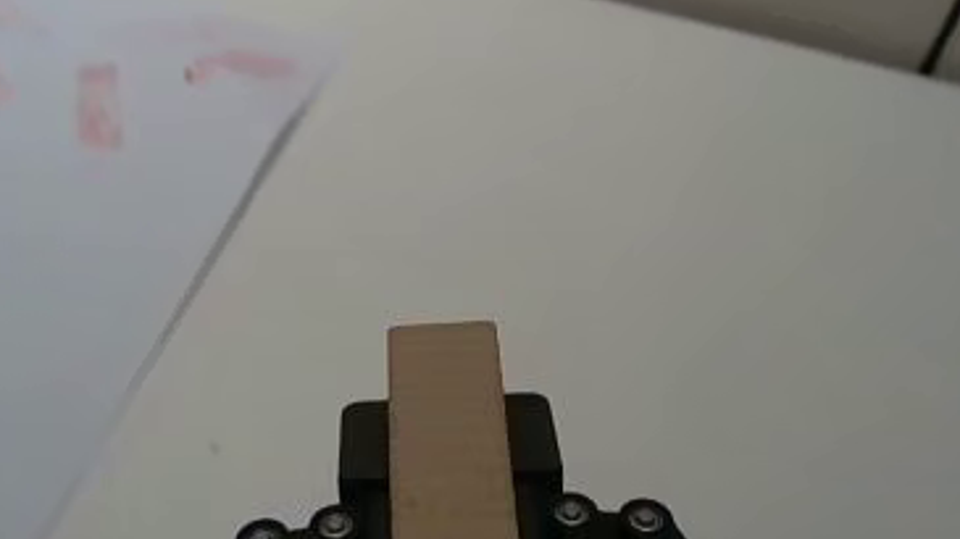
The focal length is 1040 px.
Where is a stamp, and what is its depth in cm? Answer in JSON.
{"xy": [448, 482], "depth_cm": 14.4}
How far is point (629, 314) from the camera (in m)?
0.29
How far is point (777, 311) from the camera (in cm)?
29.6
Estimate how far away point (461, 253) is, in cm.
29.9
